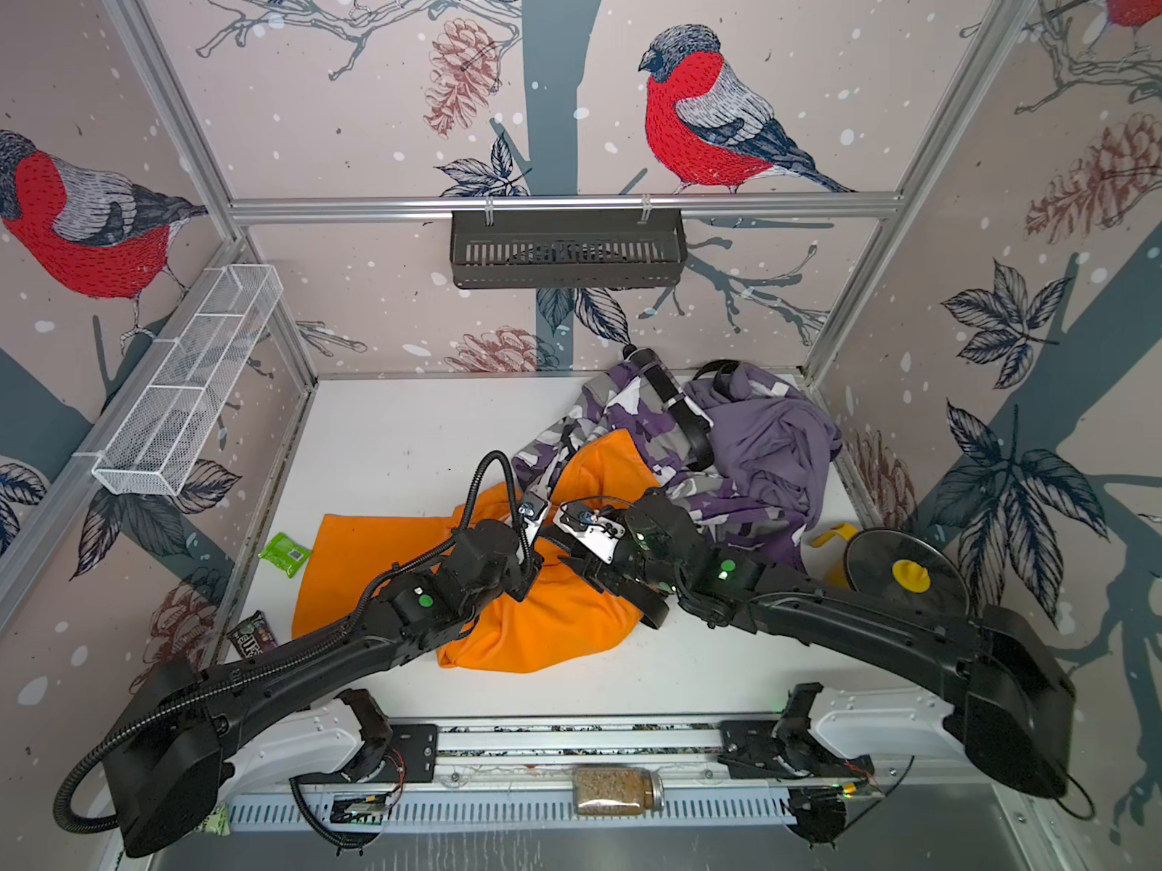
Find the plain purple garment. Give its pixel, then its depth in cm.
(775, 448), 101.3 cm
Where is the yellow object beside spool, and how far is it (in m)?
(846, 531), 0.849 m
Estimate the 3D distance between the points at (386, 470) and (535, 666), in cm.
49.2
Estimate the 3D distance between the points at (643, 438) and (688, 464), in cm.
9.8
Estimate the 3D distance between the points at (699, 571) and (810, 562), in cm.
44.1
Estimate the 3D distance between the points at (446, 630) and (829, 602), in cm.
38.9
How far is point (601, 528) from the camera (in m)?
0.664
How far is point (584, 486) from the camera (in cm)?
95.0
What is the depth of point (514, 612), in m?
0.790
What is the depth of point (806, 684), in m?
0.683
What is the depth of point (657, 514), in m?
0.599
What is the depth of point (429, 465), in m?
1.071
